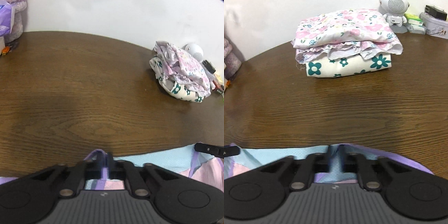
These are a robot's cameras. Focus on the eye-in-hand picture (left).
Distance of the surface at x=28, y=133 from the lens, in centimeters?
15.0
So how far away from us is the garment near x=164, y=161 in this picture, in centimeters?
18.9
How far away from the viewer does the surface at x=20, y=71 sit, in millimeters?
203
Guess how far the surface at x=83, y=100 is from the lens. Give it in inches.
8.3
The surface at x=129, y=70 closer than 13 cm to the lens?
nope
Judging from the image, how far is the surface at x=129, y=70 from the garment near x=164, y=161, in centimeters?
22.3
